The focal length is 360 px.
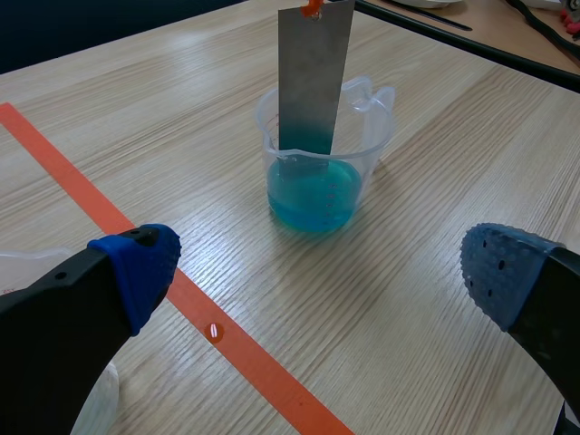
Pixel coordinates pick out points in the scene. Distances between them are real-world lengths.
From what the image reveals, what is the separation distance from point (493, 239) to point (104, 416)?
204mm

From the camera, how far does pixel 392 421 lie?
19.9 centimetres

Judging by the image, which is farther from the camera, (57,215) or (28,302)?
(57,215)

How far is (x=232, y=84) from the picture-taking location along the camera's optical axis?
0.424m

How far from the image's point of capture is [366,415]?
0.659 ft

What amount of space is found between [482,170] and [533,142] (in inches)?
3.65

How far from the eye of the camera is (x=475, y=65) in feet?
1.648

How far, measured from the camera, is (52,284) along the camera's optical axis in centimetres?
7.0

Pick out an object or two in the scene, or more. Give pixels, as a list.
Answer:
- beaker (315,198)

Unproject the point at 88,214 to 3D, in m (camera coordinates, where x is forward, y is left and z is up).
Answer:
(0.282, 0.163, 0.008)

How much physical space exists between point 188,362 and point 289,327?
66mm

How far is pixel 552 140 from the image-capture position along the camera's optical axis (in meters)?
0.391

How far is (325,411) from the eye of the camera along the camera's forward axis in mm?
201

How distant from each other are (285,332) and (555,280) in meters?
0.176

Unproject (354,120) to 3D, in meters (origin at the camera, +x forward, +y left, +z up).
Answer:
(0.281, -0.049, 0.082)

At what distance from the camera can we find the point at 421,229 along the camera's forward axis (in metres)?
0.294

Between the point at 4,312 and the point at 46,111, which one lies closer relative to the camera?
the point at 4,312
